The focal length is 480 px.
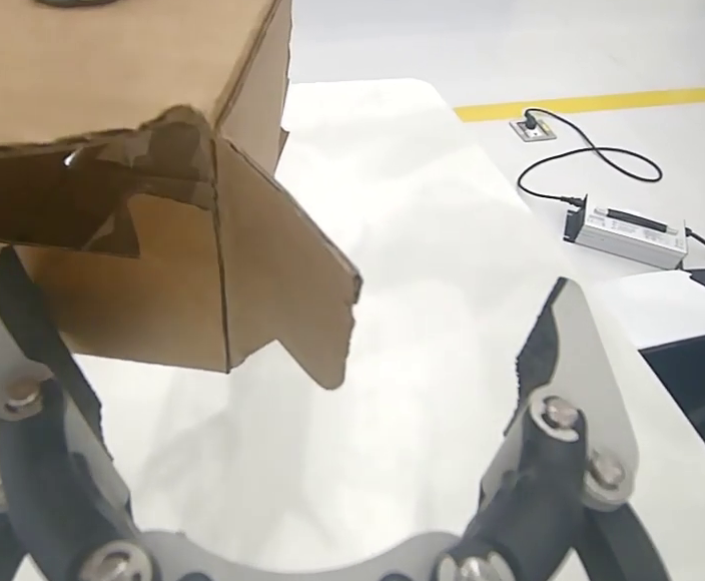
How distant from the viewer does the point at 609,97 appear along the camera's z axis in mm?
1828

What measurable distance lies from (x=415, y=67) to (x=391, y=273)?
1.781m

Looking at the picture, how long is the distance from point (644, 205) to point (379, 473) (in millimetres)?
1457

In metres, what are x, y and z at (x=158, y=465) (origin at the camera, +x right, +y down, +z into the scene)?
(-0.114, 0.103, 0.277)

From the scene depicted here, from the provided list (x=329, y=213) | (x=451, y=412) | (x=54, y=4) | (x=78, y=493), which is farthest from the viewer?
(x=329, y=213)

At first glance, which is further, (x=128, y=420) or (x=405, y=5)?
(x=405, y=5)

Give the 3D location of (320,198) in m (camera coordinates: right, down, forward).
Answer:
(-0.030, -0.086, 0.449)

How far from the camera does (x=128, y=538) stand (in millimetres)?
63

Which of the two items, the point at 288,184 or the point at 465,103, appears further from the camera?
the point at 465,103

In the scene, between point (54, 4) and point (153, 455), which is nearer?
point (54, 4)

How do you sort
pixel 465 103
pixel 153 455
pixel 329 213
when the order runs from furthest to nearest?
pixel 465 103
pixel 329 213
pixel 153 455

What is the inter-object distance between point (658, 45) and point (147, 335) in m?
2.705

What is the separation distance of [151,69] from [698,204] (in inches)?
68.84

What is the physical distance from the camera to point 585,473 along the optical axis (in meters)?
0.081

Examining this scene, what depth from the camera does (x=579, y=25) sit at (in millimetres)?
2242

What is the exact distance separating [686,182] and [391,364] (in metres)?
1.593

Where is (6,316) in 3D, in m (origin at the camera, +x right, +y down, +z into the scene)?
(-0.062, 0.005, 0.080)

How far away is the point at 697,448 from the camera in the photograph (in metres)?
0.322

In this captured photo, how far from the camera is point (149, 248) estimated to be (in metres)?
0.095

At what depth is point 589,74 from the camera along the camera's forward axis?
1.935m

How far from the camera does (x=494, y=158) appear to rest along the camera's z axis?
1545mm

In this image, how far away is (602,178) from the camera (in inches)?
59.23

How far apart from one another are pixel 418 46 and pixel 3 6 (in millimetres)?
2237
